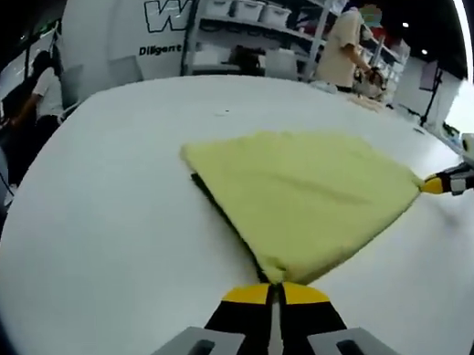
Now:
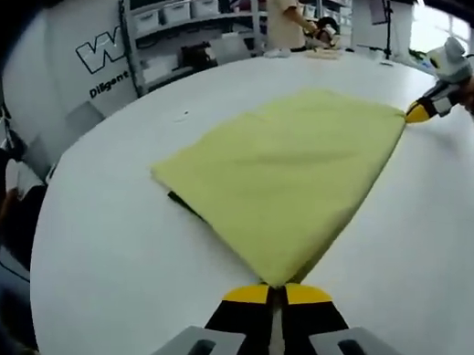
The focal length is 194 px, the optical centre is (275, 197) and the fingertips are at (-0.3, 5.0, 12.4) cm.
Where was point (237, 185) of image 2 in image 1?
[261, 196]
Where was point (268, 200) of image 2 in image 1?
[286, 219]
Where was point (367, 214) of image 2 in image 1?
[366, 258]
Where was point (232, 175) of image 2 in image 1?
[259, 185]
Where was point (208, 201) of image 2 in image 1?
[232, 199]
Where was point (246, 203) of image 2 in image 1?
[266, 215]
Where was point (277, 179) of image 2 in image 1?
[297, 204]
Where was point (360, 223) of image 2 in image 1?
[357, 264]
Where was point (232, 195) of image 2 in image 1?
[255, 203]
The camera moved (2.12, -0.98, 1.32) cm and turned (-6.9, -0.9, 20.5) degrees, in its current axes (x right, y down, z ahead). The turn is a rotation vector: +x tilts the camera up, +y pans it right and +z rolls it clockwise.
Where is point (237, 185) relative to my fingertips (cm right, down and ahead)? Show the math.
Match in image 1: (261, 196)
Lens distortion: small
With the camera's turn undone = (261, 196) rotated by (6.9, 0.9, -20.5) degrees = (260, 177)
Disparity in x = 260 - 237 = 23 px
Pixels from centre = 260 - 275 = -15 px
Depth = (focal length * move right - pixels from centre * move ahead) / disparity = (194 * 2.12 - (-15) * 1.32) / 23 = (411.28 - (-19.8)) / 23 = 431.08 / 23 = 18.7 cm
Right of the camera = (x - centre x) * depth / focal length = (237 - 275) * 18.7 / 194 = -3.7 cm
Down from the camera = (y - centre y) * depth / focal length = (185 - 197) * 18.7 / 194 = -1.2 cm
From the fingertips = (right, down, depth) - fingertips = (-3.7, -1.2, 18.7) - (-0.3, 5.0, 12.4) = (-3.4, -6.2, 6.3) cm
Would the fingertips close on that exact spot? no
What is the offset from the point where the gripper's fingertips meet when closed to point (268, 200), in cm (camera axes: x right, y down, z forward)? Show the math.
Match in image 1: (286, 219)
Lens distortion: small
With the camera's turn undone = (286, 219) rotated by (6.9, 0.9, -20.5) degrees = (292, 190)
Disparity in x = 292 - 268 = 24 px
Pixels from centre = 292 - 275 = 17 px
Depth = (focal length * move right - pixels from centre * move ahead) / disparity = (194 * 2.12 - 17 * 1.32) / 24 = (411.28 - 22.44) / 24 = 388.84 / 24 = 16.2 cm
Right of the camera = (x - centre x) * depth / focal length = (268 - 275) * 16.2 / 194 = -0.6 cm
Down from the camera = (y - centre y) * depth / focal length = (200 - 197) * 16.2 / 194 = 0.3 cm
From the fingertips = (right, down, depth) - fingertips = (-0.6, 0.3, 16.2) - (-0.3, 5.0, 12.4) = (-0.3, -4.7, 3.8) cm
Would the fingertips close on that exact spot? no
